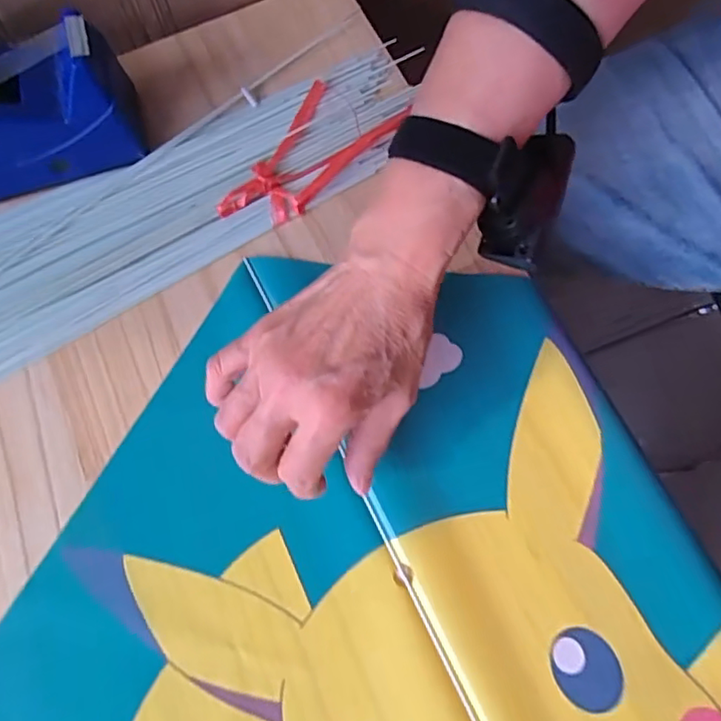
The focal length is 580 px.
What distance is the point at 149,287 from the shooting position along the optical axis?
14.46 inches

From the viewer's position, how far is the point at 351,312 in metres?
0.272

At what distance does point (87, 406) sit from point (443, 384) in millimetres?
222

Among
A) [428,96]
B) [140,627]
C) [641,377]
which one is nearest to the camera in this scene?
[428,96]

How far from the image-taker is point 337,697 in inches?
13.45

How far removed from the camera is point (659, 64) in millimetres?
401

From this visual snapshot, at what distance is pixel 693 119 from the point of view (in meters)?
0.392

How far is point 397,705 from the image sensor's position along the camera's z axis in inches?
13.54

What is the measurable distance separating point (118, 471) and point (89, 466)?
20mm

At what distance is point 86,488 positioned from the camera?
1.155 feet

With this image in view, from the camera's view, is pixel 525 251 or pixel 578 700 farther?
pixel 578 700

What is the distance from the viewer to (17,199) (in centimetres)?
37.2

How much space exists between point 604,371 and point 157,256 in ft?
2.445

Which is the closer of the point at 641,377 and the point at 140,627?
the point at 140,627

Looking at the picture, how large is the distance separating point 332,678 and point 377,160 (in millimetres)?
307

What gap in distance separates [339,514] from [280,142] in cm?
24.2

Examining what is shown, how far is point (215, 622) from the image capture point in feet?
1.135

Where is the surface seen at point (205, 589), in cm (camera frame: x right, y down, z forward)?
(-8.9, 12.2, 34.7)

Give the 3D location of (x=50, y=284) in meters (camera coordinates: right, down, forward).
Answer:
(-0.206, -0.052, 0.360)

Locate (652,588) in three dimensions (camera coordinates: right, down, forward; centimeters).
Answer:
(15.3, 11.4, 36.3)

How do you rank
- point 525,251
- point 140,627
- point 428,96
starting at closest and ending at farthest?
1. point 428,96
2. point 525,251
3. point 140,627

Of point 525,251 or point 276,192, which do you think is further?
point 276,192

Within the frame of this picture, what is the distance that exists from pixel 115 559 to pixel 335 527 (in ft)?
0.414
